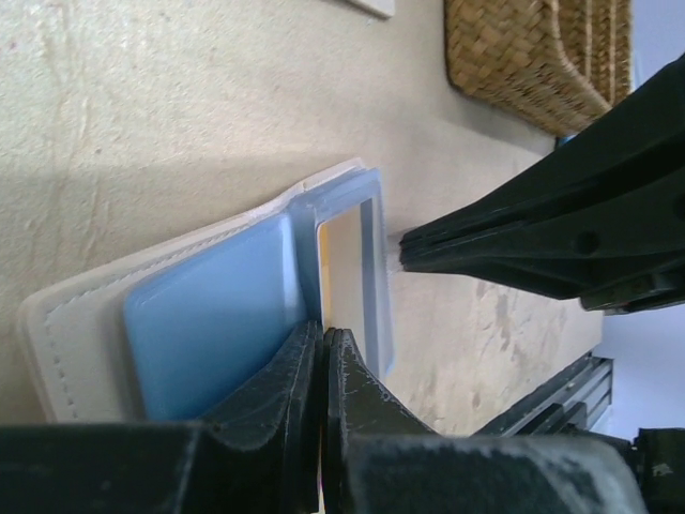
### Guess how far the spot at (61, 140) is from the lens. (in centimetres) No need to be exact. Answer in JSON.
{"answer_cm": 12}

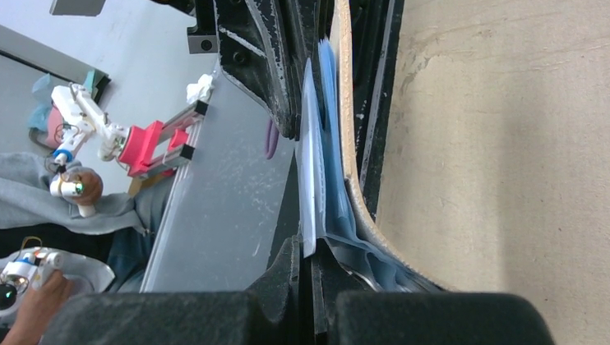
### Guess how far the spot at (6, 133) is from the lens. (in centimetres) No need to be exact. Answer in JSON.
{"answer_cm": 236}

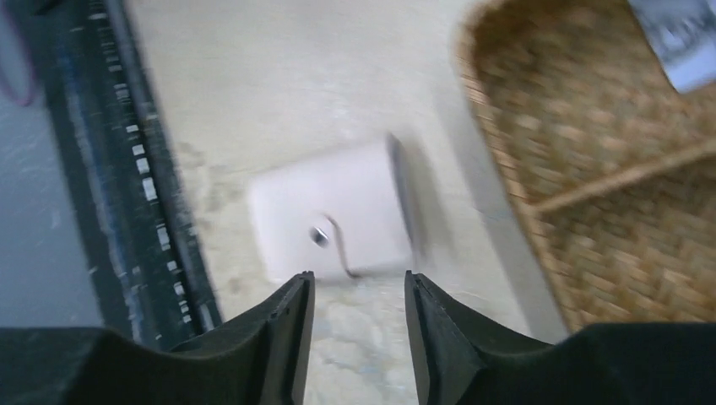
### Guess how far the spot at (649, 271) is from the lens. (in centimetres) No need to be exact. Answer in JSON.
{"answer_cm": 17}

